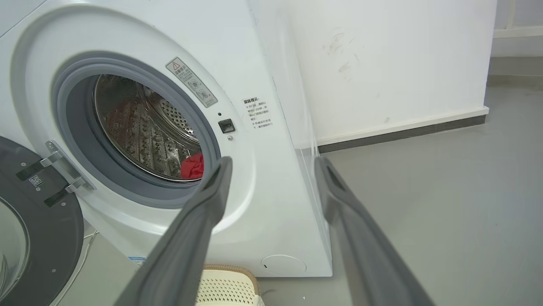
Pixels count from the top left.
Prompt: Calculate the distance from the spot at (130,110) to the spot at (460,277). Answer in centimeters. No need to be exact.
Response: My estimate is 105 centimeters.

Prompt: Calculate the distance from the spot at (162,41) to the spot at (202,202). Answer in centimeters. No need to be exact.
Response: My estimate is 29 centimeters.

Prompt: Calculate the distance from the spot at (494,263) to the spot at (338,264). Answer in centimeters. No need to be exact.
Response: My estimate is 36 centimeters.

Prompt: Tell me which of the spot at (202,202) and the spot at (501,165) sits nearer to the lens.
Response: The nearer one is the spot at (202,202).

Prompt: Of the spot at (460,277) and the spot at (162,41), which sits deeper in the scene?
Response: That's the spot at (460,277).

